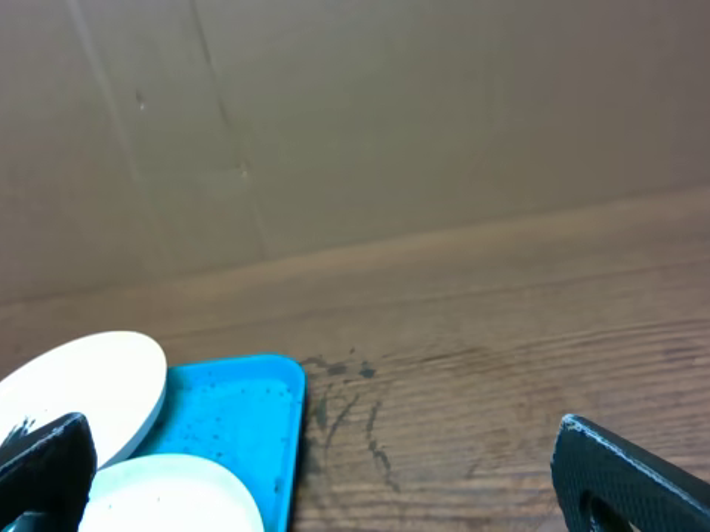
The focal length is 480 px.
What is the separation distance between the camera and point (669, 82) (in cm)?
52.9

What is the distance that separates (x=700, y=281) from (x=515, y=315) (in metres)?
0.15

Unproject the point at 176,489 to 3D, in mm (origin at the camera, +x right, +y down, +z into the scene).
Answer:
(-117, 147, 306)

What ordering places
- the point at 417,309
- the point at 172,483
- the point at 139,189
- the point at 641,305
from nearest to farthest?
1. the point at 172,483
2. the point at 641,305
3. the point at 417,309
4. the point at 139,189

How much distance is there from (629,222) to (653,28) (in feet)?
0.65

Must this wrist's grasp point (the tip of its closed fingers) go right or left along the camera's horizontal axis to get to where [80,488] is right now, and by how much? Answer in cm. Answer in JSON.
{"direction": "left", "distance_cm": 4.5}

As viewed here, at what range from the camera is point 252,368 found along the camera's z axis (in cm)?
40.8

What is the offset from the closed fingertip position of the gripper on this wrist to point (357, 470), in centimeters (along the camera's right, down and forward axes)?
(0.8, 9.7, 21.5)

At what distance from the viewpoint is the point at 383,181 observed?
591 mm

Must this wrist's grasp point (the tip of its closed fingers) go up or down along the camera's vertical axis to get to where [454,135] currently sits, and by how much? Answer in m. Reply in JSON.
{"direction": "up", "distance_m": 0.186}

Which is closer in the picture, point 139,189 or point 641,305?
point 641,305

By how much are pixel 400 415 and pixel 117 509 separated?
200 mm

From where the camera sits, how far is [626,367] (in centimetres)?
34.6

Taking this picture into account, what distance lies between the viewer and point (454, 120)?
55.6 cm

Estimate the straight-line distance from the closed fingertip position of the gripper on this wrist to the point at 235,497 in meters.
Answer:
0.22

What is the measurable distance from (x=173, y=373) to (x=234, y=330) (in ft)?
0.29

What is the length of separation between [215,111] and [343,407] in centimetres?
38.6

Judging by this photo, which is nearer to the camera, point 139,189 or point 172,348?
point 172,348

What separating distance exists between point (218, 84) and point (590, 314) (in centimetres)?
45.6

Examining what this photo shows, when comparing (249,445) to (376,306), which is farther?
(376,306)

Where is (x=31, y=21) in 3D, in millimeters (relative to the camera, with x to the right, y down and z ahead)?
(-374, -283, 523)

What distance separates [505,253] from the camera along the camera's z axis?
0.53 metres

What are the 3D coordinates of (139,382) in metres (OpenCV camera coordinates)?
(-0.189, 0.102, 0.409)

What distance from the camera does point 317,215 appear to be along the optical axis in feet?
2.02

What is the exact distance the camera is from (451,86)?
1.772 ft

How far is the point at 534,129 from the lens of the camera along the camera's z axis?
55.7cm

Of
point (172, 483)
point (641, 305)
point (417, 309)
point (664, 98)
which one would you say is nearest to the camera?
point (172, 483)
